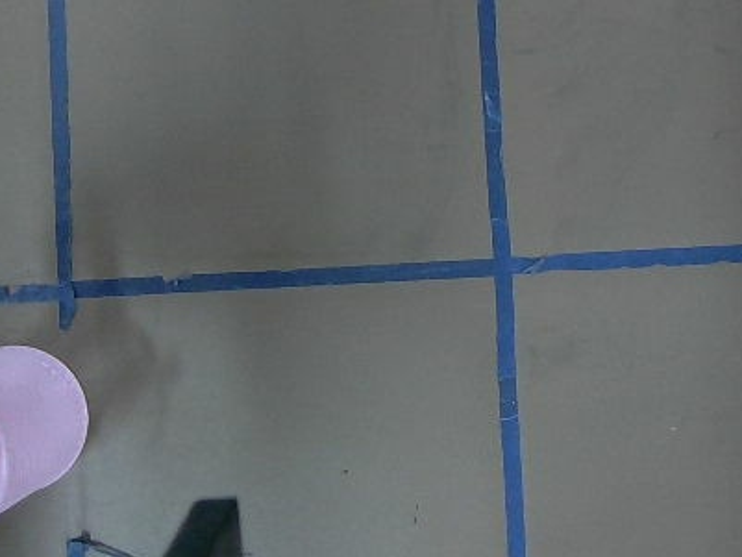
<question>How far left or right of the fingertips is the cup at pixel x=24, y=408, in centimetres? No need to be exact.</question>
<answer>21 centimetres to the left</answer>
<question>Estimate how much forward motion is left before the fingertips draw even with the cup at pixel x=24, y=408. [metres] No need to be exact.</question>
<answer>0.25 metres</answer>
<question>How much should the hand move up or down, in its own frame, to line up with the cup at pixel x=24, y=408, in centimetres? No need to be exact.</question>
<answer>7 centimetres down</answer>
